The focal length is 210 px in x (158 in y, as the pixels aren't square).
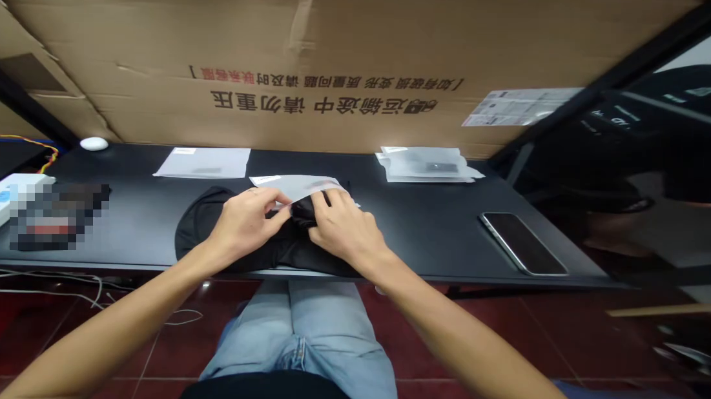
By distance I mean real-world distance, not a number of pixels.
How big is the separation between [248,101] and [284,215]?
1.031 ft

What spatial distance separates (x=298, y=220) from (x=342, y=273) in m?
0.130

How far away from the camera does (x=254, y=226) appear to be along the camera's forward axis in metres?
0.233

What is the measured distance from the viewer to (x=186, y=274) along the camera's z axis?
20.2 cm

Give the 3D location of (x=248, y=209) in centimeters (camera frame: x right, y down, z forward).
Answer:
(-12.5, 1.7, 22.5)

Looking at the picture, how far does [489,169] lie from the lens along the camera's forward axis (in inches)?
28.41

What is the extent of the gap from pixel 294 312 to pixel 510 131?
751mm

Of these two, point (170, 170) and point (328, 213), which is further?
point (170, 170)

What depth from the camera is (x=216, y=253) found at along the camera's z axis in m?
0.216

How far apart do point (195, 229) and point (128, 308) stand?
0.517 feet

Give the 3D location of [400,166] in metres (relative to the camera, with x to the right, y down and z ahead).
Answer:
(0.097, -0.102, 0.527)

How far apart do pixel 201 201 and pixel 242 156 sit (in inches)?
7.40

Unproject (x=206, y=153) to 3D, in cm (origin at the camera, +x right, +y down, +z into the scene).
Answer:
(-36.0, -15.1, 42.1)

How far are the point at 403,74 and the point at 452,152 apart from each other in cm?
29.9

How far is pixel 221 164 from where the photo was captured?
411 millimetres

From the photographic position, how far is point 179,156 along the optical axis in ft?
1.284

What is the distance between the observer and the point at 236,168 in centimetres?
41.8

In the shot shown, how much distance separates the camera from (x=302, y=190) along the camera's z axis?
1.068ft

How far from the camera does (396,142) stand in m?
0.601
